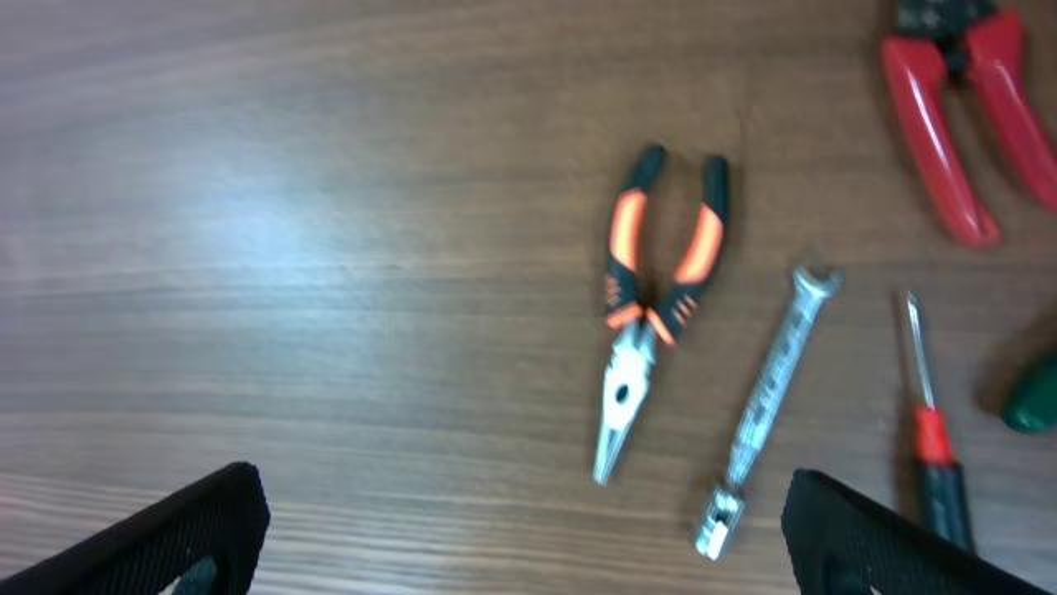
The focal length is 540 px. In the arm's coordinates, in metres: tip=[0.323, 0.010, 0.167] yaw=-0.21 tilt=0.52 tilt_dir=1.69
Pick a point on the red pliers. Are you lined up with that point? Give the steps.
Red pliers: at (955, 42)
Spot straight below the gripper: (590, 385)
Offset right in the picture: about 0.163 m
Offset up in the picture: about 0.157 m
Picture right, in the arm's axes = (cos(yaw), sin(yaw)) = (cos(-0.21), sin(-0.21)) = (0.978, -0.208)
Picture up, in the arm's axes = (-sin(yaw), cos(yaw)) = (0.208, 0.978)
Move = offset right * picture right + offset up * picture up = 0.163 * (0.978, -0.208) + 0.157 * (0.208, 0.978) = (0.192, 0.120) m
New position = tip + move = (0.323, 0.010) + (0.192, 0.120) = (0.515, 0.130) m
Distance to move = sqrt(0.192^2 + 0.120^2) = 0.226 m
Lined up (within 0.02 m)? 0.226 >= 0.02, so no
